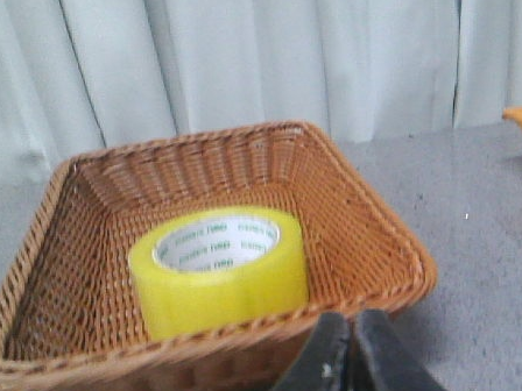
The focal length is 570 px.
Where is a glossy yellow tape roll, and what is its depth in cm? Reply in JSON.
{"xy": [234, 286], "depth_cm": 32.6}
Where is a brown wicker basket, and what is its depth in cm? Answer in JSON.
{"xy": [63, 341], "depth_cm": 35.2}
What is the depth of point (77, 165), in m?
0.53
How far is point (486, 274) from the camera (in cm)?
43.8
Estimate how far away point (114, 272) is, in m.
0.45
